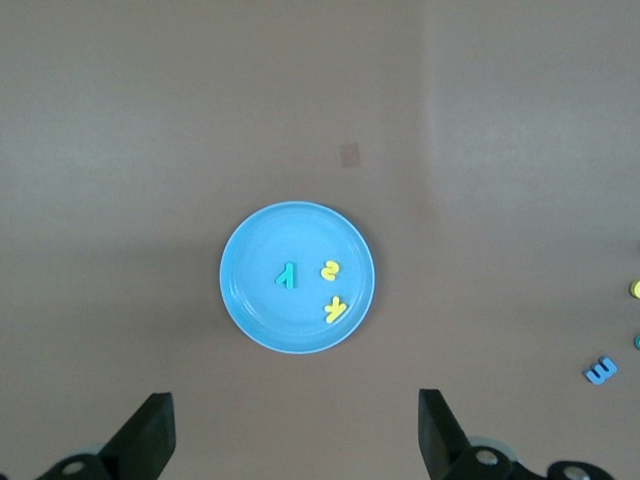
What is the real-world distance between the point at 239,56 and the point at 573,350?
58.0 cm

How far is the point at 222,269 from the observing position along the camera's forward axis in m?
0.528

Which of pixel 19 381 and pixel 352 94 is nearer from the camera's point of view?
pixel 352 94

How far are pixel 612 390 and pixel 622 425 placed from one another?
5.1cm

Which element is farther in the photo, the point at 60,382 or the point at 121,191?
the point at 60,382

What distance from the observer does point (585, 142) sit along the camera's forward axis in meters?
0.511

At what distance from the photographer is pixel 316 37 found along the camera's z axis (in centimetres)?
51.1

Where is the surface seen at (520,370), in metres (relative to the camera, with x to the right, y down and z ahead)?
(0.270, 0.176, 0.550)

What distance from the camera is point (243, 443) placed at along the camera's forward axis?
22.92 inches

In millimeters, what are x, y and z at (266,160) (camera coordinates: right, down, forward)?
(-69, -102, 533)

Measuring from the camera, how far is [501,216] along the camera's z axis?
0.527m

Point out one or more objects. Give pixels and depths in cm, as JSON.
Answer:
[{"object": "blue plate", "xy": [252, 313], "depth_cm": 55.0}]

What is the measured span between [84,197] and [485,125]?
1.737 ft

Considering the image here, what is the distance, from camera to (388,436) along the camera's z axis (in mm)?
570

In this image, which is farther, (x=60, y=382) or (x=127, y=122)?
(x=60, y=382)

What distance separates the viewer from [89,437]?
59.3 centimetres

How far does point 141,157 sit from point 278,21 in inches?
9.67

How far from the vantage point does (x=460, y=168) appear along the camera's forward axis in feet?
1.714
